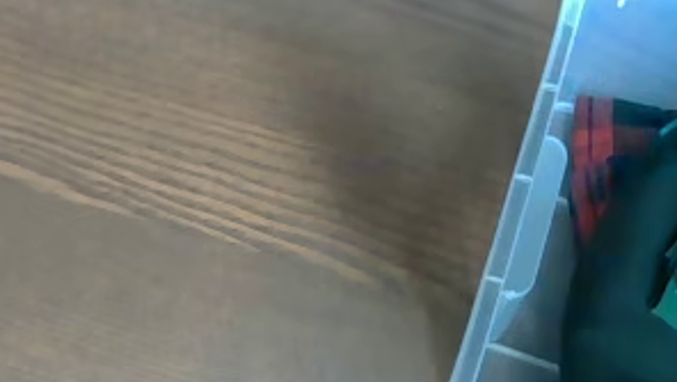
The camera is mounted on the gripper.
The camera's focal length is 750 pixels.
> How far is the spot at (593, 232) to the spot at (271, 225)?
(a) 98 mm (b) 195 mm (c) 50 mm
(b)
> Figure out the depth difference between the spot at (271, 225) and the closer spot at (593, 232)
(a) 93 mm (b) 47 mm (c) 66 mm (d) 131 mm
(c)
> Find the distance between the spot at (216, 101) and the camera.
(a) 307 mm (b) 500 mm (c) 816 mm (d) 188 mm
(b)
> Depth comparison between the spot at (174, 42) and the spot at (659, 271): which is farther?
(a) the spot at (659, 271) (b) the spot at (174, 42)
(b)
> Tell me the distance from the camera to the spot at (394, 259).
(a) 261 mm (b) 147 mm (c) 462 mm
(c)
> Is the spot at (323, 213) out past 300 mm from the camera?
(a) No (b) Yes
(b)
